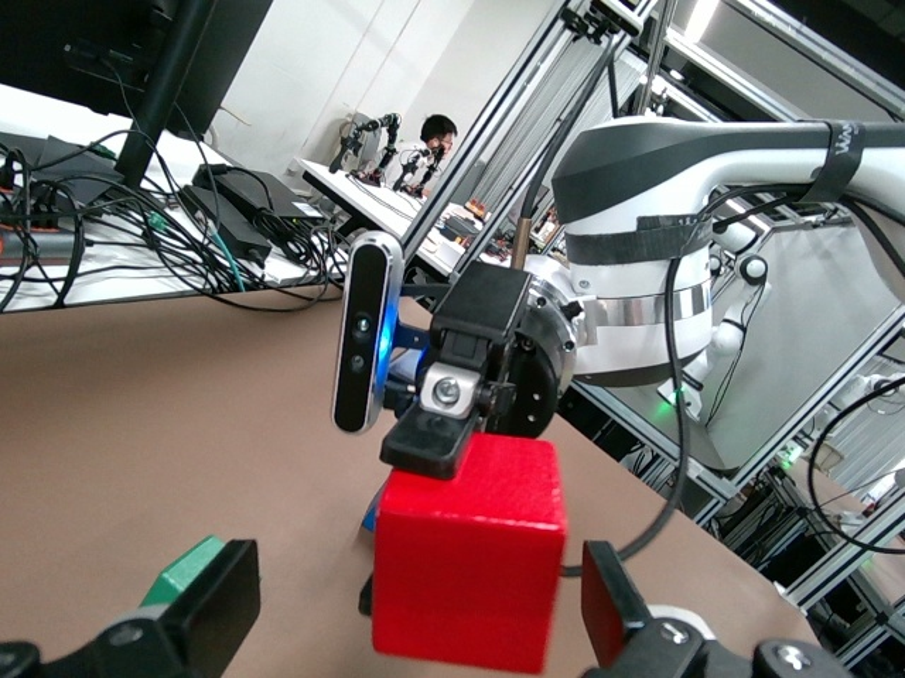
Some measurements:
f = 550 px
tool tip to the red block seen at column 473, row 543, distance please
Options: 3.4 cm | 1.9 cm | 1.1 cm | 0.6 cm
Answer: 3.4 cm
